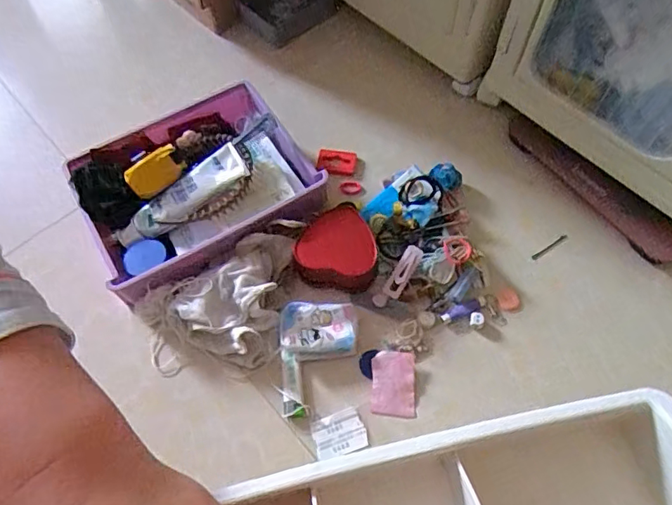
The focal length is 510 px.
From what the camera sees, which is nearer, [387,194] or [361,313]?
[361,313]

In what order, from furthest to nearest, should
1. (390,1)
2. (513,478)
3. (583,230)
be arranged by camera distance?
(390,1) → (583,230) → (513,478)

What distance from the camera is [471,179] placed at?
2.140 feet

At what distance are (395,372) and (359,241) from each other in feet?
0.48

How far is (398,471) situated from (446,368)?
281 millimetres

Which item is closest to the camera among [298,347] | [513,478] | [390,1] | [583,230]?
[513,478]

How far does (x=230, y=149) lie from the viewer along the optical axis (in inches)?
23.33

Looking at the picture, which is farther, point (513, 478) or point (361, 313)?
point (361, 313)

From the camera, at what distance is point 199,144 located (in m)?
0.64

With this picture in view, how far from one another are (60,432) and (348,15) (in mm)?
782

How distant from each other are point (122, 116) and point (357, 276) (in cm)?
84.6

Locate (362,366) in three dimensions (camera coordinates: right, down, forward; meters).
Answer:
(0.028, 0.122, 0.546)

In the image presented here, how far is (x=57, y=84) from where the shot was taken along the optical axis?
3.923 ft

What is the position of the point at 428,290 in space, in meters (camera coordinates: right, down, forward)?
(0.104, 0.043, 0.575)

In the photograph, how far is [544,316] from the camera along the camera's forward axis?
1.873 feet

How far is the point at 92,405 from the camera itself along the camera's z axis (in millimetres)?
223

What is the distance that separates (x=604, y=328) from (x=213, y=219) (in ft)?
1.49

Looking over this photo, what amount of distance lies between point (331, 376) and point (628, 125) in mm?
418

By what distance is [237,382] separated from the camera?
0.54 metres

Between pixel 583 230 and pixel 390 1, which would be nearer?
pixel 583 230

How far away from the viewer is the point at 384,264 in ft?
1.92

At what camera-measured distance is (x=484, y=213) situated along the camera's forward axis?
2.066 ft

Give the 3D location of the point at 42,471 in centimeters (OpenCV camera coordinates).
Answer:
(-11.2, 8.4, 19.5)
